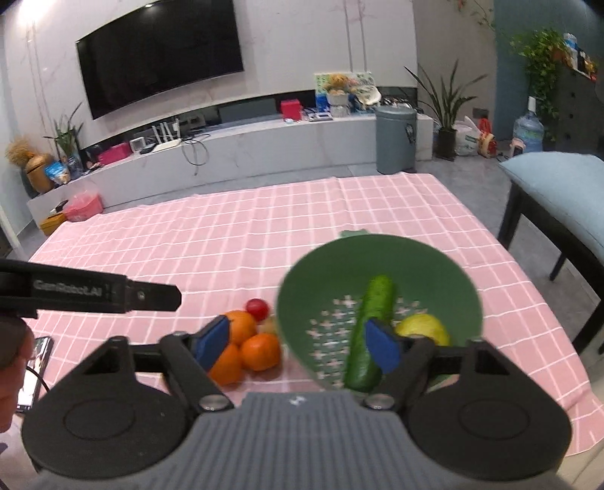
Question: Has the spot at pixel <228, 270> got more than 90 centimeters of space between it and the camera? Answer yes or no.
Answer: no

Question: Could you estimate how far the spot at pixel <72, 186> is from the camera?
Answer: about 168.3 centimeters

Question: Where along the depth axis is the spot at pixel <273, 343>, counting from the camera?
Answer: about 27.6 centimeters

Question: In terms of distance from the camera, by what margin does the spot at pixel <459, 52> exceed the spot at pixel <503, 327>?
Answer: about 114.9 centimeters

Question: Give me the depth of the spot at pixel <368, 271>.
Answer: about 33.1 centimeters

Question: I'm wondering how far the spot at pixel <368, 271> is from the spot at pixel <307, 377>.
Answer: about 14.2 centimeters

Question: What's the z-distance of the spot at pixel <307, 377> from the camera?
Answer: about 27.6 centimeters

